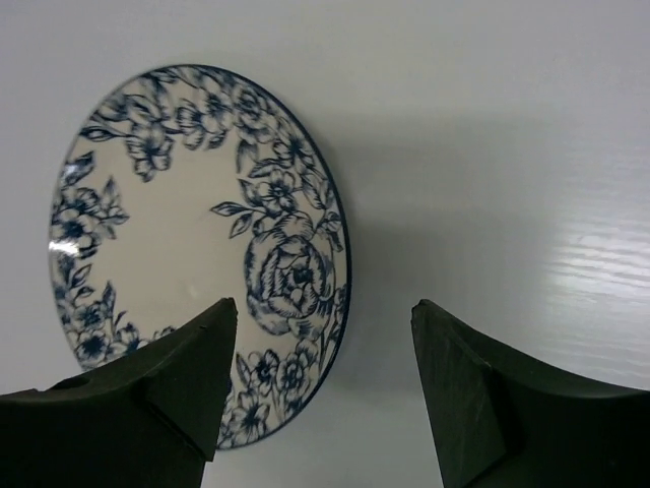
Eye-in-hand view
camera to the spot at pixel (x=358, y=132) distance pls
About 20.0 cm from the camera.
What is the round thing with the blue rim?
A floral-patterned plate
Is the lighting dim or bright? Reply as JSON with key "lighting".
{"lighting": "dim"}
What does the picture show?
A cream plate with dark blue flowers lies on a pale, shiny surface, with two dark gripper fingers in the foreground.
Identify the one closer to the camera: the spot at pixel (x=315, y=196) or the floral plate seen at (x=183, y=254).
the spot at pixel (x=315, y=196)
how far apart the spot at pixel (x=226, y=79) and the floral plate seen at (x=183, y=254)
Best guess: 10.5 cm.
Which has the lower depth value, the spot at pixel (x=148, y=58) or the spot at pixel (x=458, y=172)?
the spot at pixel (x=458, y=172)
